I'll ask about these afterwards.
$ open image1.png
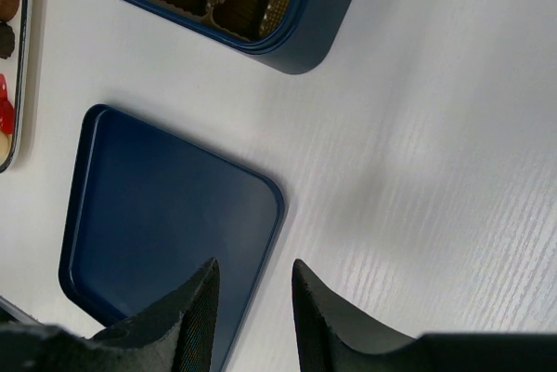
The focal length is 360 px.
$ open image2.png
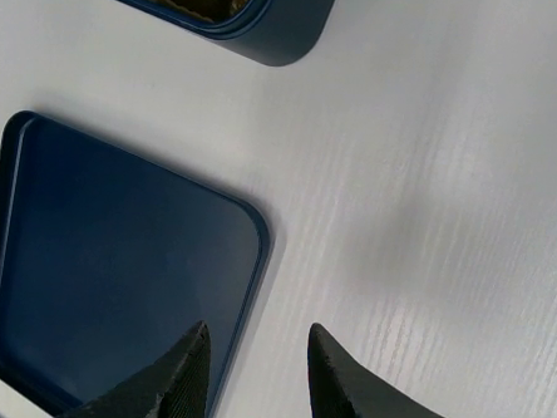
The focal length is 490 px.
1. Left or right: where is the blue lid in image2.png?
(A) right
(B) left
B
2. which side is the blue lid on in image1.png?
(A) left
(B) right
A
